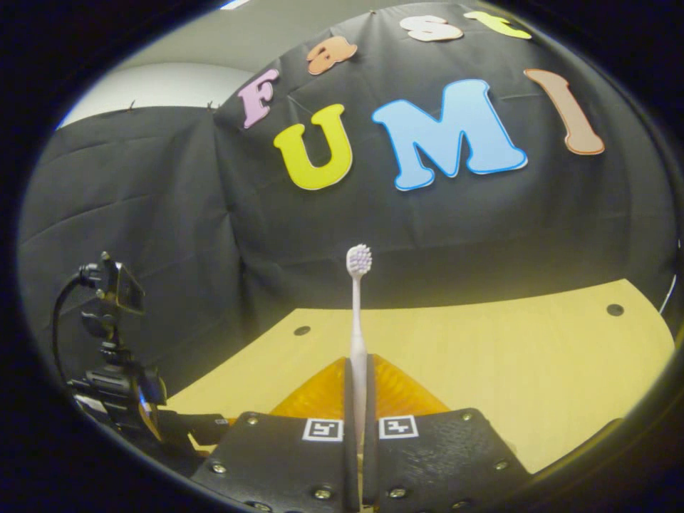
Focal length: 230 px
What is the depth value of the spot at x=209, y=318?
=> 93.3 centimetres
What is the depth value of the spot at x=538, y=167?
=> 34.0 centimetres
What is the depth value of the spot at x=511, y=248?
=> 45.5 centimetres
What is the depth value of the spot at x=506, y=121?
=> 34.1 centimetres
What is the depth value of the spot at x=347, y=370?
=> 11.9 centimetres
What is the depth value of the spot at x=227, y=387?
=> 42.7 centimetres
